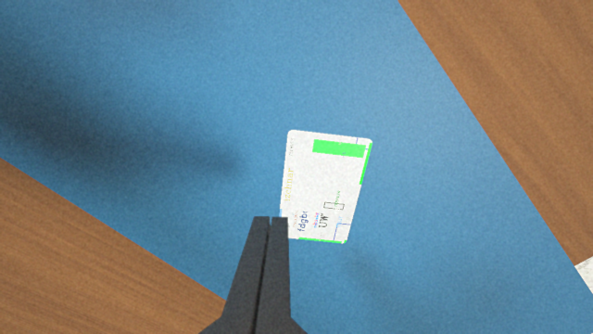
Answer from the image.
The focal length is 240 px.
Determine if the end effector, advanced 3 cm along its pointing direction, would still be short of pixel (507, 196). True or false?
true

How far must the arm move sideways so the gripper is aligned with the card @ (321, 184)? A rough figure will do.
3 cm to the right

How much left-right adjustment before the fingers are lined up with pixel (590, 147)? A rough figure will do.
20 cm to the right

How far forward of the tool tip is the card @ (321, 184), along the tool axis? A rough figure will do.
~6 cm

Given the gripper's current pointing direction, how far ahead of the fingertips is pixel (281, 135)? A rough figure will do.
~6 cm

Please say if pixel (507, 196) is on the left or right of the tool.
right

